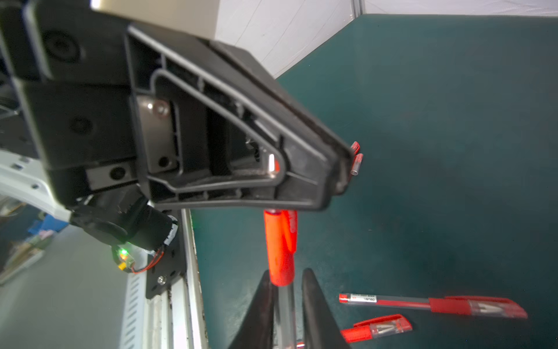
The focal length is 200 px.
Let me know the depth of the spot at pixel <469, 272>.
Around 192 mm
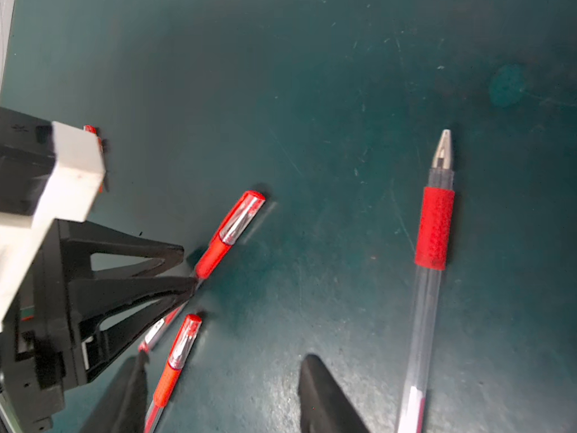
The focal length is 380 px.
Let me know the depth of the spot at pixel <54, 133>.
Around 140 mm
